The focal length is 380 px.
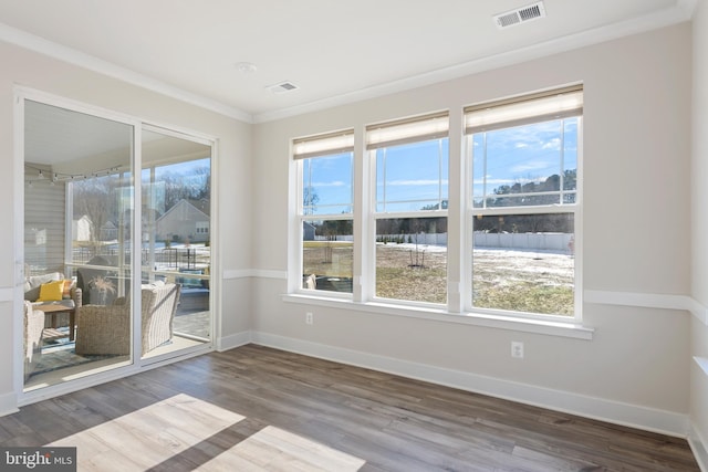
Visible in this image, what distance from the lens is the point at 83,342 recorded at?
3377mm

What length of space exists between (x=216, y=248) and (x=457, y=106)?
9.68 ft

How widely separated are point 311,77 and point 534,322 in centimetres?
285

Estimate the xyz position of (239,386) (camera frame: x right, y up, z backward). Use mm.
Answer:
(-994, -1306, -3328)

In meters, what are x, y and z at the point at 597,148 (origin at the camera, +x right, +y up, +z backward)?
(1.76, 0.63, -2.76)

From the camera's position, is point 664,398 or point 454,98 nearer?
point 664,398

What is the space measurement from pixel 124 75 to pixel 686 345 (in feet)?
15.7

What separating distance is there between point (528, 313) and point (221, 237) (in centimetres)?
324

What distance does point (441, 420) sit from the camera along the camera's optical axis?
2.71 meters

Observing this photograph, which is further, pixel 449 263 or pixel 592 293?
pixel 449 263

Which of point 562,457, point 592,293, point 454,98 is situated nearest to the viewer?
point 562,457

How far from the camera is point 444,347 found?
11.1 ft

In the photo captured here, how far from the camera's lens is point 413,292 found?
12.2 feet

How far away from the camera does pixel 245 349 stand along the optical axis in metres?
4.39

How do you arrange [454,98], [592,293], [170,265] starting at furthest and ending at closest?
[170,265] → [454,98] → [592,293]

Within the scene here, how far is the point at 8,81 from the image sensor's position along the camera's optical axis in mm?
2758

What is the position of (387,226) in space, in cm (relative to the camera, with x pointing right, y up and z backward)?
(34, 10, -388)

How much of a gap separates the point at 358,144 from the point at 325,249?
1.22 metres

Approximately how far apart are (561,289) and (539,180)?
884mm

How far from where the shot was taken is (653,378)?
2.57m

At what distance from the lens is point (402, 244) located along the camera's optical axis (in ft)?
12.5

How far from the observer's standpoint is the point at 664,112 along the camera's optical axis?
2.55m

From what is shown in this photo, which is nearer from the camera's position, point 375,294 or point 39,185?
point 39,185
